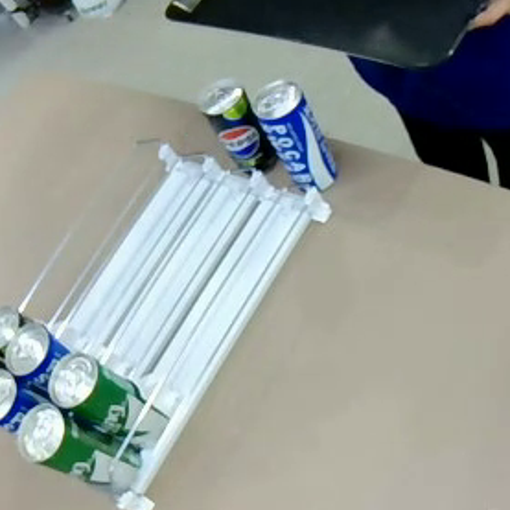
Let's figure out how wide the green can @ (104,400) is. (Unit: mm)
51
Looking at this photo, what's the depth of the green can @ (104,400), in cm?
56.6
